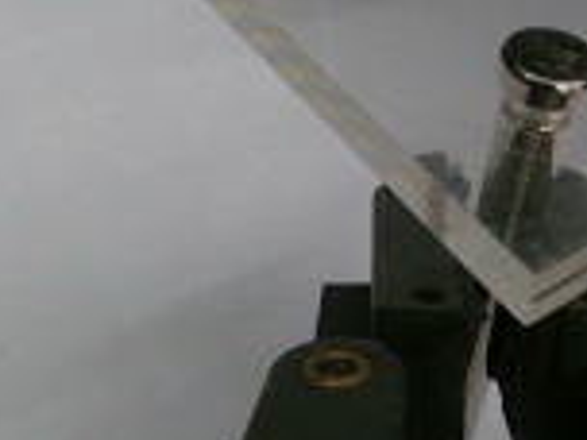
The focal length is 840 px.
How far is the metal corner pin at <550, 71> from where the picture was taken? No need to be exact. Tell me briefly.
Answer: The metal corner pin at <550, 71> is at a depth of 8cm.
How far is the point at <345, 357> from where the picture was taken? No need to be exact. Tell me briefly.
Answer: The point at <345, 357> is at a depth of 7cm.
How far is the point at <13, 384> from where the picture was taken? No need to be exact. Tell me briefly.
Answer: The point at <13, 384> is at a depth of 12cm.
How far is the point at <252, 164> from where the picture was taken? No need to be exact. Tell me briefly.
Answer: The point at <252, 164> is at a depth of 15cm.
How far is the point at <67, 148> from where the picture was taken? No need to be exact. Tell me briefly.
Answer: The point at <67, 148> is at a depth of 14cm.
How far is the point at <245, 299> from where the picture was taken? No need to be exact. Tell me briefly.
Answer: The point at <245, 299> is at a depth of 13cm.
